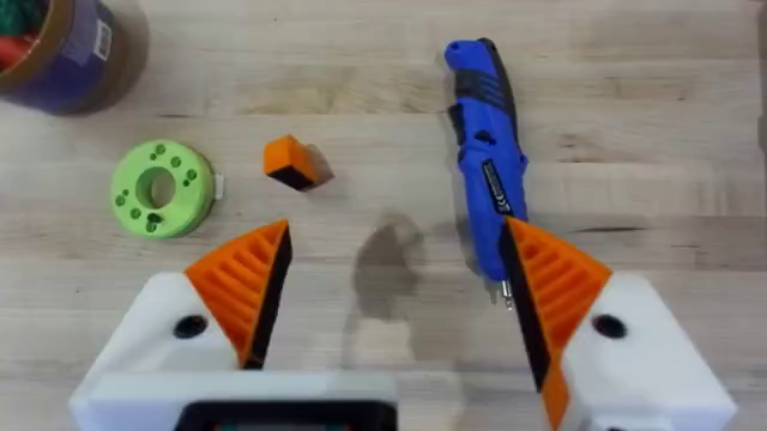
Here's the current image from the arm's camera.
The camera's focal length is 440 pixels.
In the real world, how wide is the green disc @ (161, 189)? -> Around 9.3 cm.
Which lies at a shorter distance from the camera: the green disc @ (161, 189) or the orange-brown bucket @ (60, 48)? -> The orange-brown bucket.
how far is the orange-brown bucket @ (60, 48) from the blue screwdriver @ (487, 168) in real life -> Around 34.7 cm.
